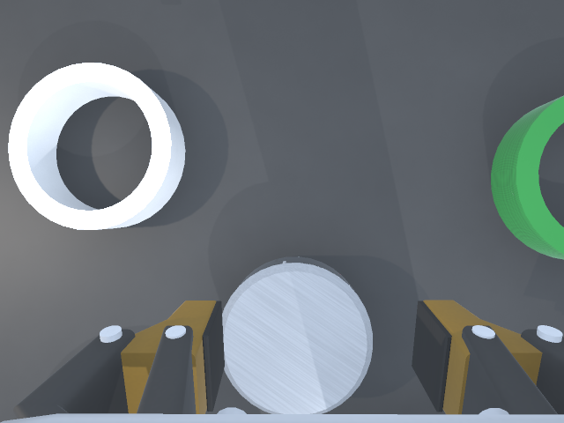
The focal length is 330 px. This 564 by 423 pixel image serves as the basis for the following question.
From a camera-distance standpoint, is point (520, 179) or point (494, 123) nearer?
point (520, 179)

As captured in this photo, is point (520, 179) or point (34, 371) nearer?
point (520, 179)

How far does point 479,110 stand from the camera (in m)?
0.21

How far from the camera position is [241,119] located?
215mm

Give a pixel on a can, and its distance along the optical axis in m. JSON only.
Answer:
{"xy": [296, 337], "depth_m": 0.177}

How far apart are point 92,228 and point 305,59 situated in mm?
167

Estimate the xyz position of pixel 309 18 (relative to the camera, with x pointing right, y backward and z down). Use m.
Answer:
(0.018, -0.213, -0.125)

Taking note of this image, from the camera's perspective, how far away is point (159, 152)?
0.19 m

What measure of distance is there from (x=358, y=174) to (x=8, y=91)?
240 millimetres

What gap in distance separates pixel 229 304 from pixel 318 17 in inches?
7.34

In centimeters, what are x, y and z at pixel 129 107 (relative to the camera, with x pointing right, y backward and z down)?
(-10.0, -21.8, -6.9)

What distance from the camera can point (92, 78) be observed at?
0.639 feet

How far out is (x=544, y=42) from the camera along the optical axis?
20.6 cm

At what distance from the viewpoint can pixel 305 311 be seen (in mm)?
177

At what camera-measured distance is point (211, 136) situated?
0.22m

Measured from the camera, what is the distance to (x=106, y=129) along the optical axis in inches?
8.62

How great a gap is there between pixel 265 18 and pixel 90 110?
0.13 metres
